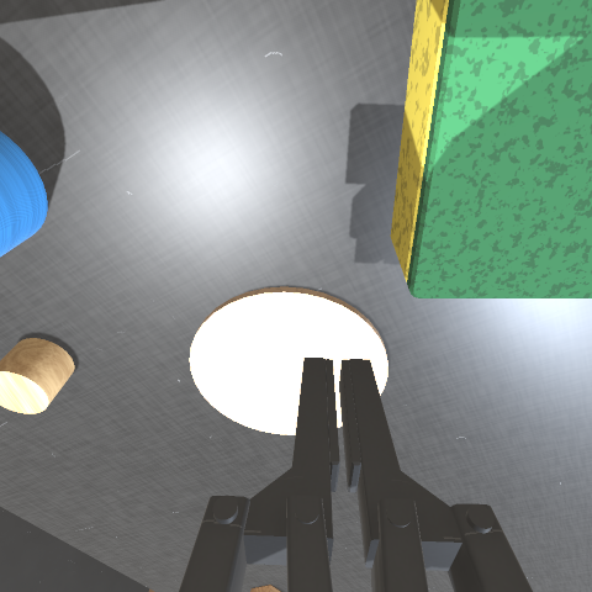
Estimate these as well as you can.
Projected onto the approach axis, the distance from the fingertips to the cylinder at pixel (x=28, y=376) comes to 0.04 metres.
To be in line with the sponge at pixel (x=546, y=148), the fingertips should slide 0.05 metres right.
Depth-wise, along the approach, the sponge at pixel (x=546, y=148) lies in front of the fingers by 0.01 metres.
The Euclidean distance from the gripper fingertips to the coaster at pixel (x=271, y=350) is 0.07 metres.
